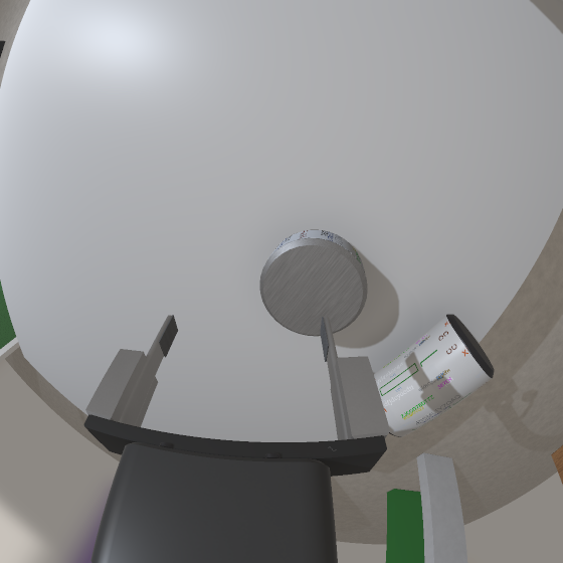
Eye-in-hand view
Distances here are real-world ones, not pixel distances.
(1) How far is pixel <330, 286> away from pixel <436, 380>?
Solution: 117 mm
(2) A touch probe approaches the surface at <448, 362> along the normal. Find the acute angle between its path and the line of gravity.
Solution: 47°
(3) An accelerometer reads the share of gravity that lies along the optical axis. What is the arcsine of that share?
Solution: 63°
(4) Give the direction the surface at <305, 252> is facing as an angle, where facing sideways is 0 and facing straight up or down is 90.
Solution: 90°
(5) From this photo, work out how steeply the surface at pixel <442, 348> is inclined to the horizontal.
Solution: 68°
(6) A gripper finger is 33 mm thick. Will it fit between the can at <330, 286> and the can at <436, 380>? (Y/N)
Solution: Y
